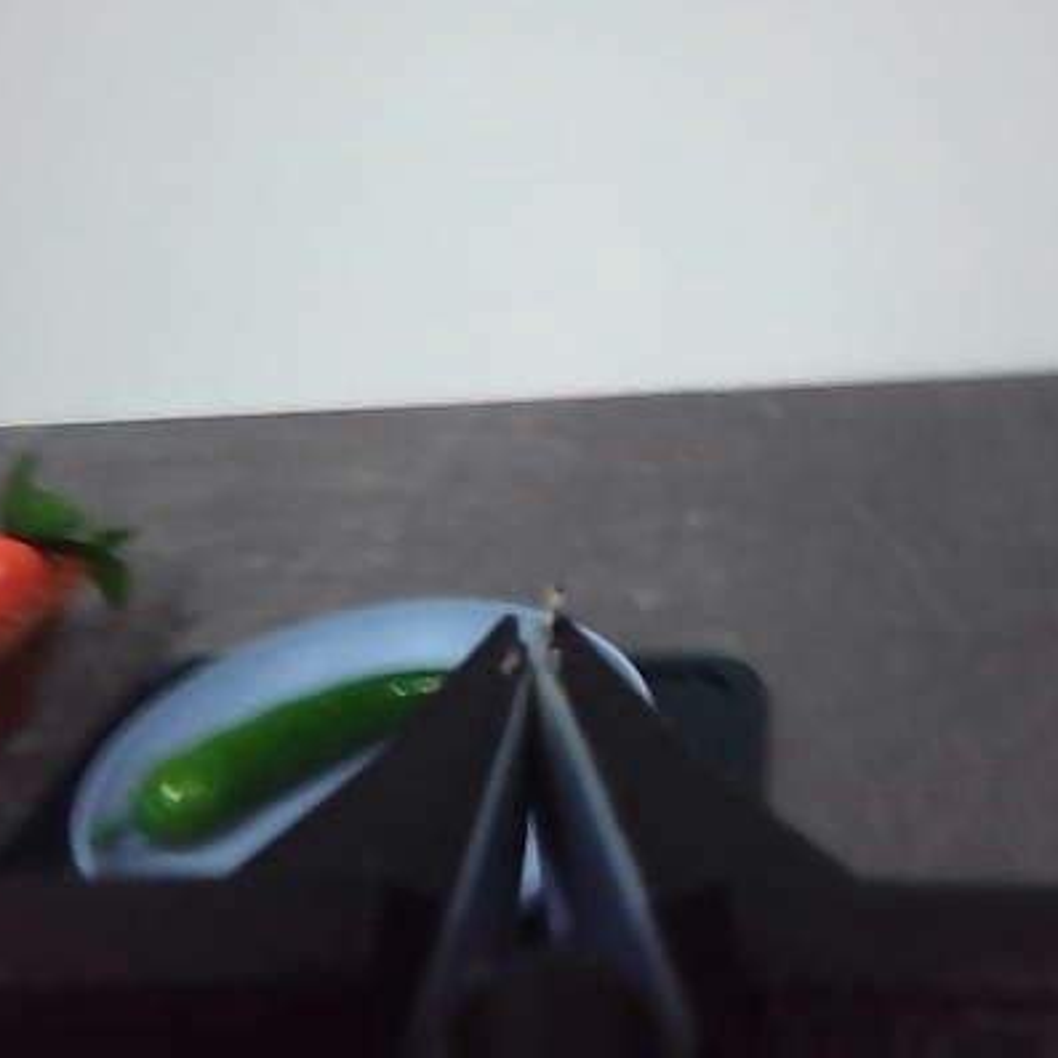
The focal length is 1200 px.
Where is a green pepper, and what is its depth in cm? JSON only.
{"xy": [201, 790], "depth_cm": 41.0}
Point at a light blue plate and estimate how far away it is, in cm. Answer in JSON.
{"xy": [326, 651], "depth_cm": 49.9}
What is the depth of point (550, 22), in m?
0.705
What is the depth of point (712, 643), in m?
0.506
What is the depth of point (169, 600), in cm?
60.7
